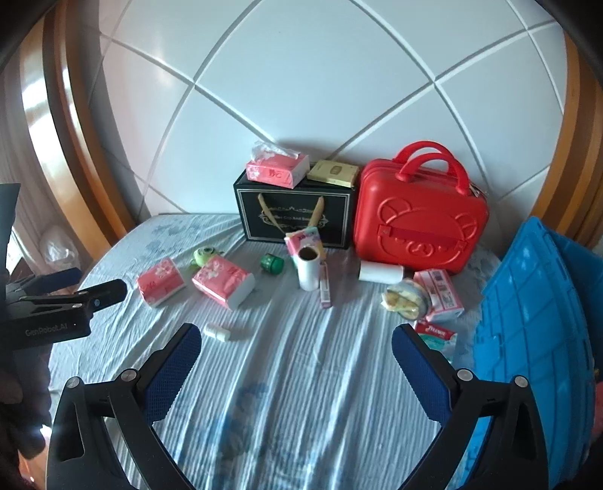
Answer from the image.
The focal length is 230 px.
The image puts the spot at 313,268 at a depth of 0.464 metres.
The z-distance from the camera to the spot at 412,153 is 0.416 metres.
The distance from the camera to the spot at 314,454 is 0.281 metres.
